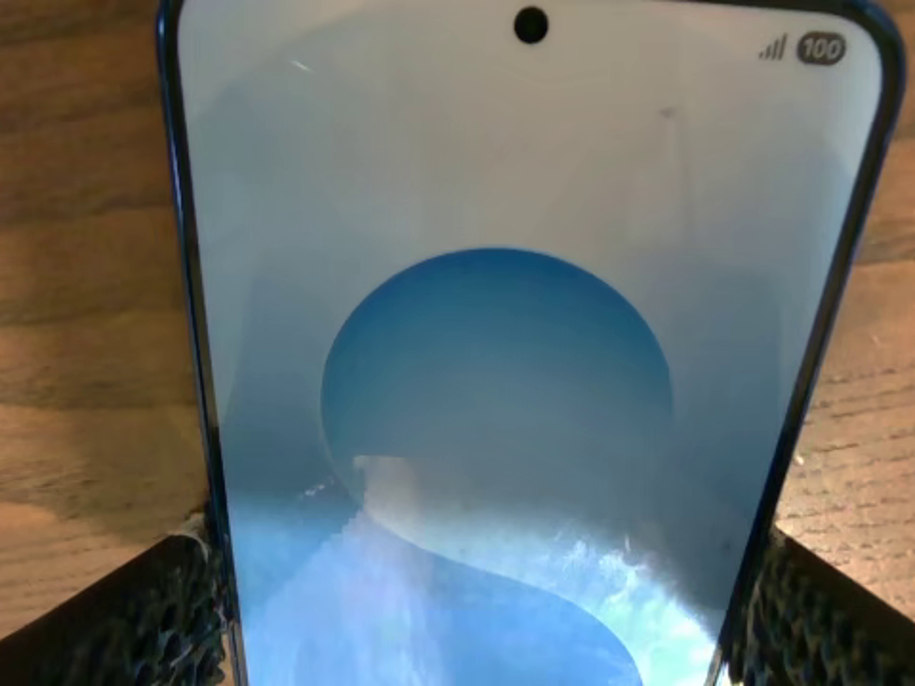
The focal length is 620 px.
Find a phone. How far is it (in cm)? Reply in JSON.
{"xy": [527, 197], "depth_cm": 6.7}
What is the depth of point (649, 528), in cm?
8.4
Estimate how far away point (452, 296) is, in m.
0.072
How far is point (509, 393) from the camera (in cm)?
7.6
